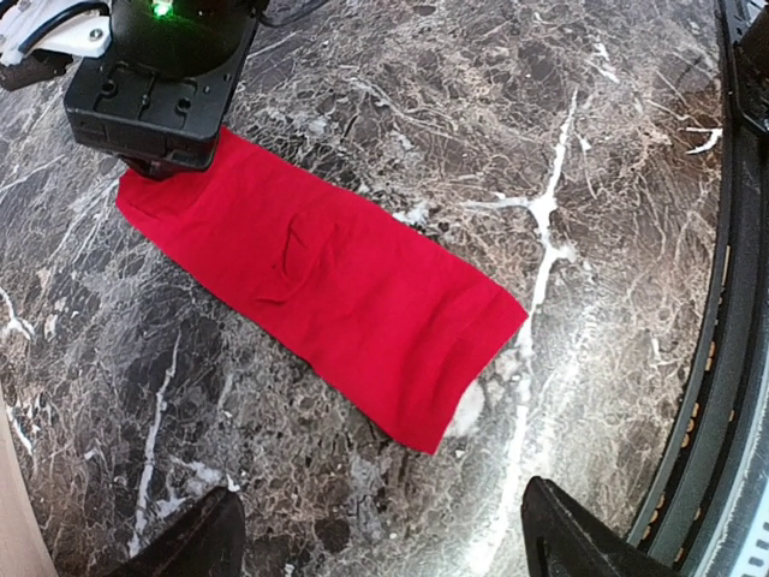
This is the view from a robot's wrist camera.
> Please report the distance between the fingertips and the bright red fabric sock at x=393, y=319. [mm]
99mm
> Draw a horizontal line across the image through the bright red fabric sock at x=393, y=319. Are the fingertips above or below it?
below
